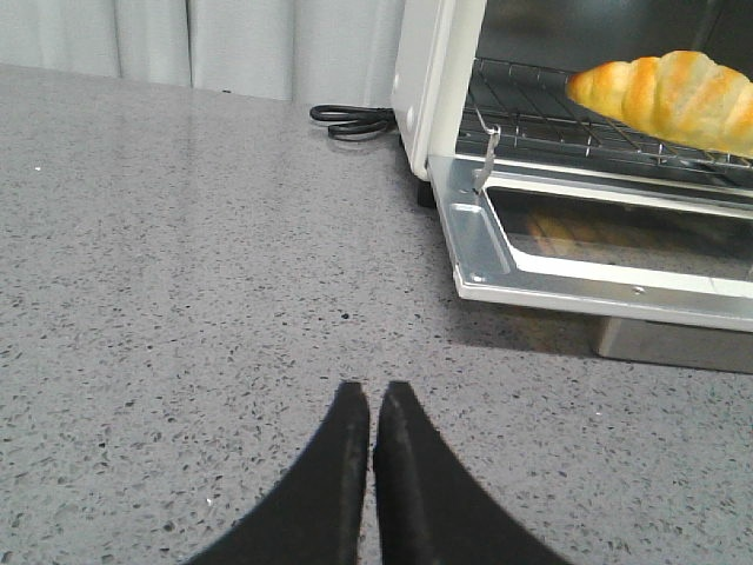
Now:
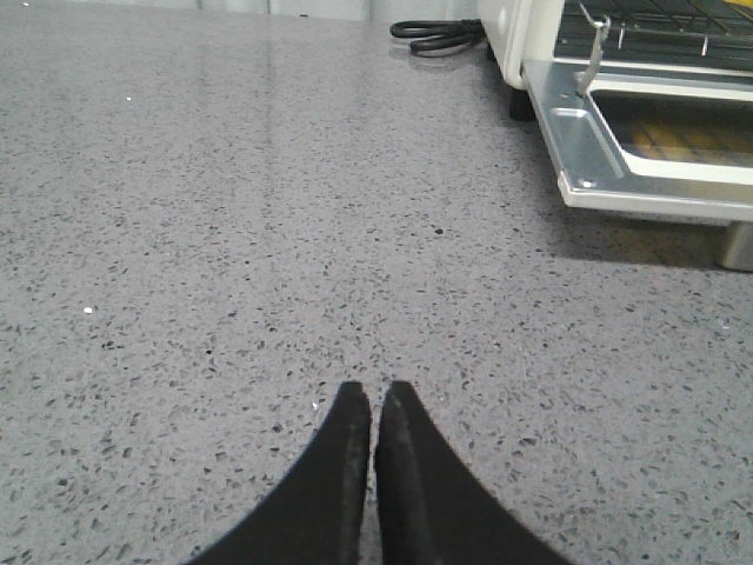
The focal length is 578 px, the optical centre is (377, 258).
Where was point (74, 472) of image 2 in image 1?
out of view
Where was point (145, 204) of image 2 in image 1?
[46, 283]
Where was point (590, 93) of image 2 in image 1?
[485, 189]
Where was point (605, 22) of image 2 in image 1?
[497, 130]
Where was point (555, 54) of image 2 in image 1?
[457, 150]
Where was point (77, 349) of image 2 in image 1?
out of view
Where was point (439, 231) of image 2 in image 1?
[345, 315]
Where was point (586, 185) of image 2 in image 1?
[477, 279]
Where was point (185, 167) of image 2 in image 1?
[92, 244]
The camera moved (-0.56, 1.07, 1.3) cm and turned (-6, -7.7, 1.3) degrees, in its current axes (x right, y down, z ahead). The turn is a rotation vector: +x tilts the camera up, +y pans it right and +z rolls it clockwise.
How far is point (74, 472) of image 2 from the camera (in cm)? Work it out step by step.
Same point in image 1: out of view, so can't triangulate
Depth ≈ 15.5 cm
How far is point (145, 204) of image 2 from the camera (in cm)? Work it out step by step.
Same point in image 1: (46, 283)
Lens distortion: small
With the camera's turn undone = (46, 283) rotated by (6, 7.7, -1.3) degrees = (142, 229)
Parallax in y = 229 − 204 = 25 px
Pixels from centre = 229 − 258 = -29 px
Depth = (focal length × move down − pixels from centre × move ahead) ÷ parallax = (578 × 1.07 − (-29) × 1.3) ÷ 25 = (618.46 − (-37.7)) ÷ 25 = 656.16 ÷ 25 = 26.2 cm
